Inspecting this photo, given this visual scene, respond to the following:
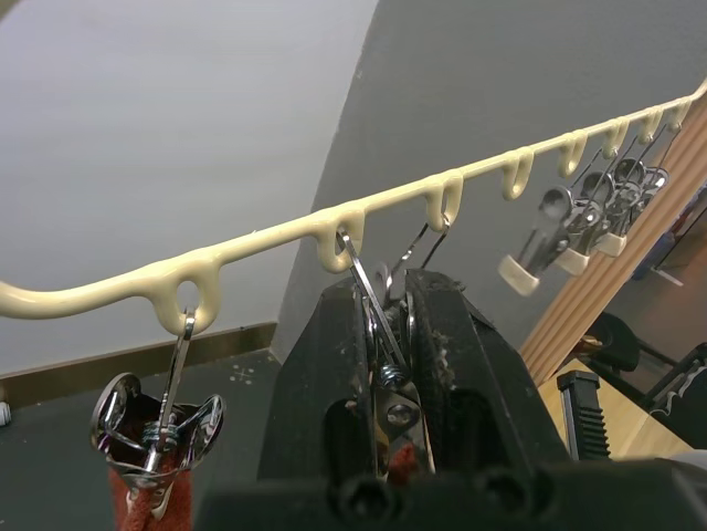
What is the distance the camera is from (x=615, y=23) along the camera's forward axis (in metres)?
0.568

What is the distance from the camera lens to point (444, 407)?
2.59 inches

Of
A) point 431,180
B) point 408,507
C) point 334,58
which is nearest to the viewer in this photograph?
point 408,507

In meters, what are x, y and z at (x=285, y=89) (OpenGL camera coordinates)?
(-0.144, 0.335, -0.849)

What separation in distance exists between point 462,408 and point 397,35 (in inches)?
35.48

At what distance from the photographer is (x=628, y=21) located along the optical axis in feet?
1.806

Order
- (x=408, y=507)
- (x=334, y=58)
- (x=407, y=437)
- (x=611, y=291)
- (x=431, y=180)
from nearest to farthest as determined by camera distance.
(x=408, y=507), (x=407, y=437), (x=431, y=180), (x=611, y=291), (x=334, y=58)

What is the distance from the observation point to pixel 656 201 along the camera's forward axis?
394mm

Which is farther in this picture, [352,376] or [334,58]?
[334,58]

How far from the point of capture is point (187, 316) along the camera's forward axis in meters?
0.102

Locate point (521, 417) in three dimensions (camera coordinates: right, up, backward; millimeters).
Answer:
(23, -22, -62)

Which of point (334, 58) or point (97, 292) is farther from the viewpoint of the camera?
point (334, 58)

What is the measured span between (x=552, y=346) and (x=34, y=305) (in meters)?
0.493

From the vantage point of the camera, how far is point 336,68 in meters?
0.891

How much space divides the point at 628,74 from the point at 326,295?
63.7 cm

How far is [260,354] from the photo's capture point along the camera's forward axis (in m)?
1.263

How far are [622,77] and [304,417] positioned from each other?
0.669m

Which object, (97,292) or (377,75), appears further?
(377,75)

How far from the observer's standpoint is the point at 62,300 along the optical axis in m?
0.080

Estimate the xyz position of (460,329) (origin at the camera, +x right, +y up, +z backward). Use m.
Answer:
(0.018, -0.012, -0.076)

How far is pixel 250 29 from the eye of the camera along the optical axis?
74.5 cm

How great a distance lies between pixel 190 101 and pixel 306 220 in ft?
2.491

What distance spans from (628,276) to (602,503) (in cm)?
44.9
